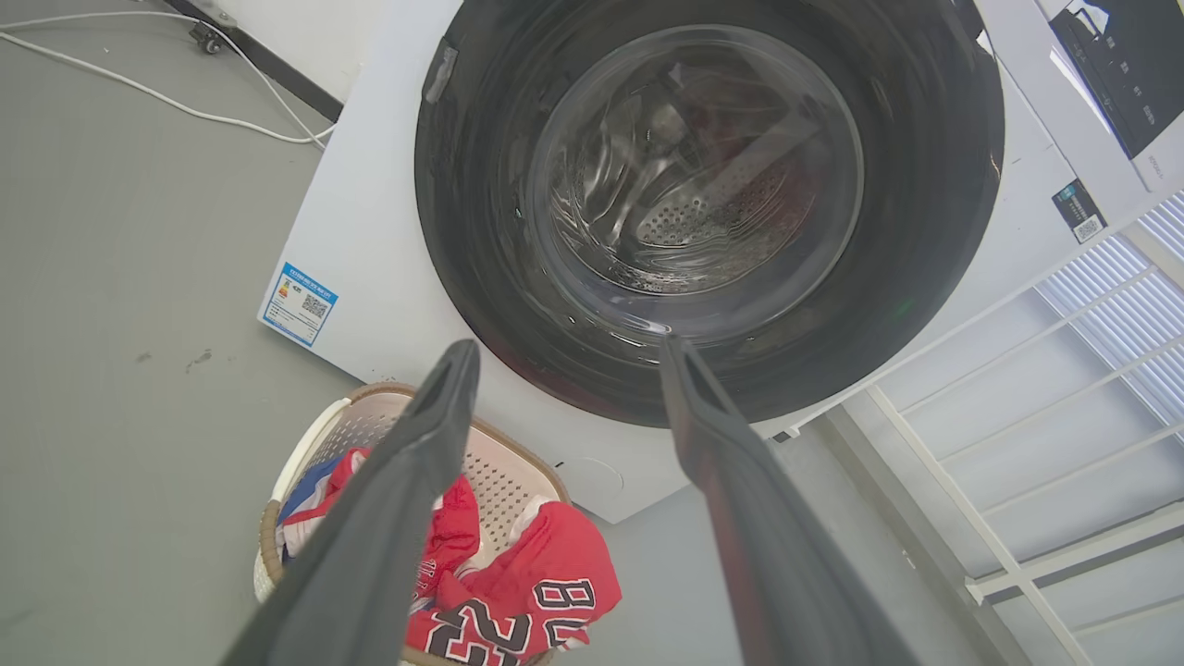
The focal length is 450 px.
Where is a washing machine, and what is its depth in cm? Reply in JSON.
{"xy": [774, 178], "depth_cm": 42.4}
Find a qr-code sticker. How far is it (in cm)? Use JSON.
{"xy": [1087, 229], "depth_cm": 39.3}
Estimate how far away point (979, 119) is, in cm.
32.2
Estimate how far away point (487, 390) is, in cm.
58.7
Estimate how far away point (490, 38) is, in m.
0.34
